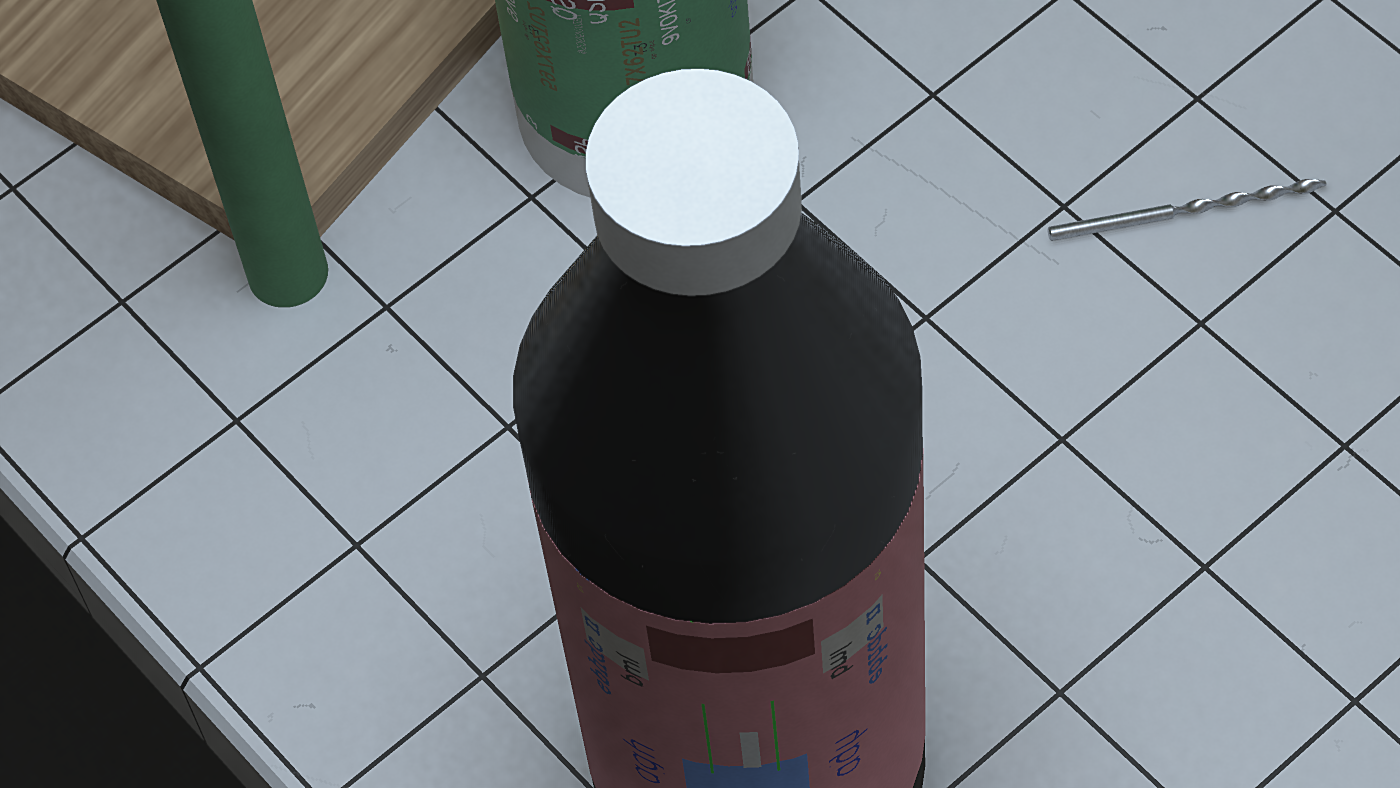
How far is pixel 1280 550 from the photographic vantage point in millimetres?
670

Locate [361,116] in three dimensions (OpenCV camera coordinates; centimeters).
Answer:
(-7.2, -5.9, 72.2)

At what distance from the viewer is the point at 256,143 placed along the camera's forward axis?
26.09 inches

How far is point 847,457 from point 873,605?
44 mm

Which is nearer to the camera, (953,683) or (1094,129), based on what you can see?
(953,683)

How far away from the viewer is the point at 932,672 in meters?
0.661

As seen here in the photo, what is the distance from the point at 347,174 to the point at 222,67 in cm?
8.1

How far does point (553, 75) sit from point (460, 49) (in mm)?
51

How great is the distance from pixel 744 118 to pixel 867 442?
0.200 feet

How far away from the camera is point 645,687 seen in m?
0.561

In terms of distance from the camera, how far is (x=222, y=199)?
0.685 m

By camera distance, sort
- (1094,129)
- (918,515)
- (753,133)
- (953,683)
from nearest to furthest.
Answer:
(753,133) < (918,515) < (953,683) < (1094,129)

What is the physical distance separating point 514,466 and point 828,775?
127mm

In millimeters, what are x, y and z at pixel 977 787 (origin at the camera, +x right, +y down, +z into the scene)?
(53, 75, 648)

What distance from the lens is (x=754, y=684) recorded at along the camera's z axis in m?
0.552

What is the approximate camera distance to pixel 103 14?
2.428 feet

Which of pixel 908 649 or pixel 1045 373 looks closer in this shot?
pixel 908 649

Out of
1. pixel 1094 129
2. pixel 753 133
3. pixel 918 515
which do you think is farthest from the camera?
pixel 1094 129

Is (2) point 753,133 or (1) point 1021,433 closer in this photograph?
(2) point 753,133

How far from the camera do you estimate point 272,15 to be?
737 millimetres

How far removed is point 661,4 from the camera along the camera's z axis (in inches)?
26.16

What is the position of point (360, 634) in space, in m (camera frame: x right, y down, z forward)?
(-0.067, 0.048, 0.673)

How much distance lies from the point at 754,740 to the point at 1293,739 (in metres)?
0.131
